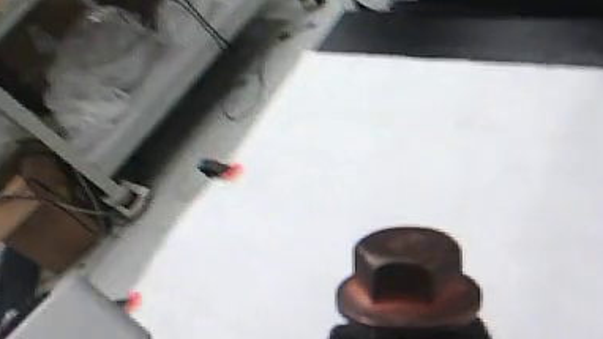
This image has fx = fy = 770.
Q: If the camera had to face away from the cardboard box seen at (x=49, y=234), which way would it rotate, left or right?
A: right
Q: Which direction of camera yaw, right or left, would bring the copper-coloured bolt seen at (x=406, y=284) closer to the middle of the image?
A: right
